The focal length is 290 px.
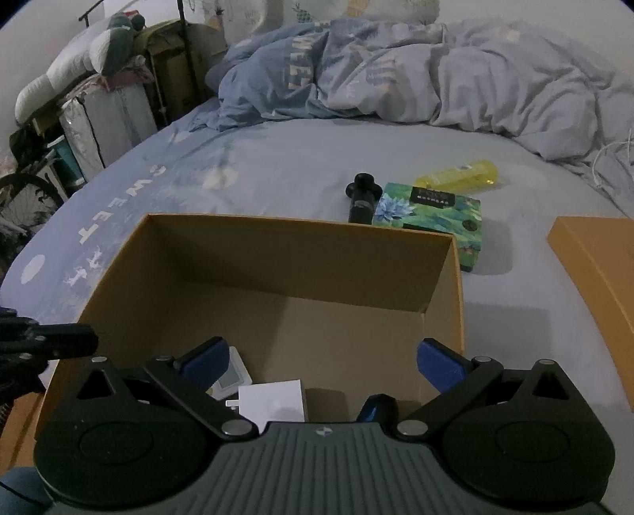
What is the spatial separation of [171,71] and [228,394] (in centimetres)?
151.5

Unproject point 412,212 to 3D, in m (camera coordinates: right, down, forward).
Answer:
(0.105, -0.073, 0.345)

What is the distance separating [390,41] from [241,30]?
79.3cm

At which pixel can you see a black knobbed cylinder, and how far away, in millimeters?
(363, 196), 421 millimeters

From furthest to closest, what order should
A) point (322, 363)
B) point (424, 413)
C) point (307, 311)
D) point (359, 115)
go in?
point (359, 115)
point (307, 311)
point (322, 363)
point (424, 413)

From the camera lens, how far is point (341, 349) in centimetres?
28.9

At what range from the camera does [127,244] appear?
0.245 metres

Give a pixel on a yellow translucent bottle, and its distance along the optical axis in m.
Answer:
(459,176), 0.442 m

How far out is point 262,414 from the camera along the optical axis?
0.736ft

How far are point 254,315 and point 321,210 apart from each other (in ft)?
0.657

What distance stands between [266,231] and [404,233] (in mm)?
117

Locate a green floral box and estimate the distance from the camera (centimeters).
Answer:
(434, 216), 33.8 centimeters

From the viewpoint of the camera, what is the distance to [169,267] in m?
0.315

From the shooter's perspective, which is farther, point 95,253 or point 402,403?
point 95,253

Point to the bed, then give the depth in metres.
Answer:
(277,174), 0.536 metres

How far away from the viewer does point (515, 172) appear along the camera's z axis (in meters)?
0.511

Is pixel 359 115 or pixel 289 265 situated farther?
pixel 359 115

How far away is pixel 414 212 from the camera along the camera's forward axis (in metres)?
0.346

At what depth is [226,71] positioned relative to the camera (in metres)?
0.961

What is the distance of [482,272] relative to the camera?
1.118ft

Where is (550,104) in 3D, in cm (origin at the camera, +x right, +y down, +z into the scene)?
(60.0, -45.0, 52.1)
